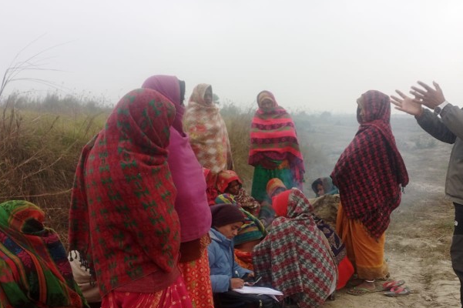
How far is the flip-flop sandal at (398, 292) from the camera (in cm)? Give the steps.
Edges: (383, 293), (410, 290)
Actual span ≈ 27.4 cm
Span in pixels = √((410 − 383)² + (293 − 290)²) = 27 px
Focal length ≈ 430 px
Depth = focal length × actual span ÷ span in pixels = 430 × 27.4 ÷ 27 = 436.4 cm
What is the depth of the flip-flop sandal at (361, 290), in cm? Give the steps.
Edges: (346, 292), (377, 287)
Actual span ≈ 32.9 cm
Span in pixels = √((377 − 346)² + (292 − 287)²) = 31 px
Depth = focal length × actual span ÷ span in pixels = 430 × 32.9 ÷ 31 = 456.4 cm
